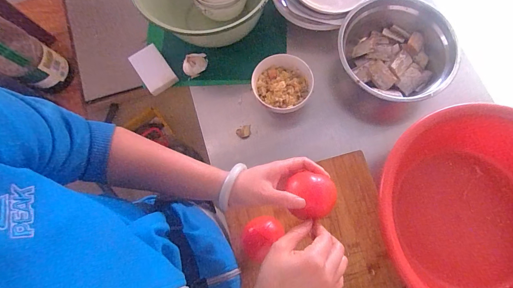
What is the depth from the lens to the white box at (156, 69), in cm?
59.4
